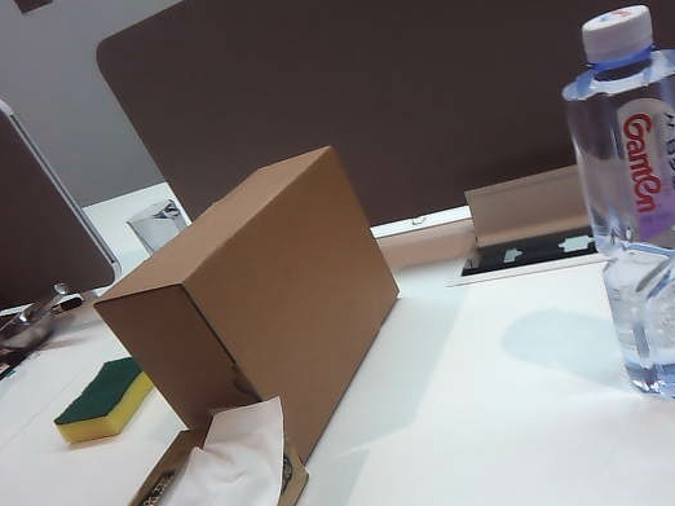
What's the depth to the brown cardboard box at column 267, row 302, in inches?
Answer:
Close to 17.2 inches.
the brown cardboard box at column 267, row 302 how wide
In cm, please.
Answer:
Looks like 24.1 centimetres.
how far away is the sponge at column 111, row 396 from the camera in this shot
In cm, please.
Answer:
Approximately 61.7 centimetres.
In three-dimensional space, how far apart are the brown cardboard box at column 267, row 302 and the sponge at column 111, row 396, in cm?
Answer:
Roughly 28.9 centimetres in a straight line.
